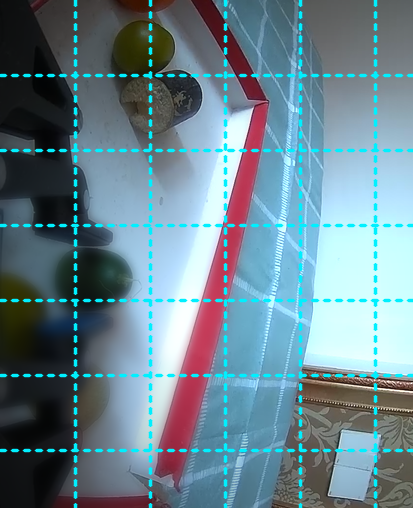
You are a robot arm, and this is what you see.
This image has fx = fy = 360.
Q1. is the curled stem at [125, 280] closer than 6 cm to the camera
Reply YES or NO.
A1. NO.

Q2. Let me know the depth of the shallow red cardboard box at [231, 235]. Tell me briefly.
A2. 24.9 cm or so.

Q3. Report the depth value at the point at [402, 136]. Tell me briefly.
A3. Roughly 71.0 cm from the viewpoint.

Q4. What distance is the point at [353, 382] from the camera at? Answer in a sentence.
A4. Its depth is about 64.4 cm.

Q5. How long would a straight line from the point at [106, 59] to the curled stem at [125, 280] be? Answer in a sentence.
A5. The distance is about 13.2 cm.

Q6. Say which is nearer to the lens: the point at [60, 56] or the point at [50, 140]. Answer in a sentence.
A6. It's the point at [50, 140].

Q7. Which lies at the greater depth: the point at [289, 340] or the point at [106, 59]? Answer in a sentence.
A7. It would be the point at [289, 340].

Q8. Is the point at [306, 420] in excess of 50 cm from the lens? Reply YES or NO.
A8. YES.

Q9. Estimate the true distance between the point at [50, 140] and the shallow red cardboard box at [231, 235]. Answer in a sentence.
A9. I get 17.5 cm.

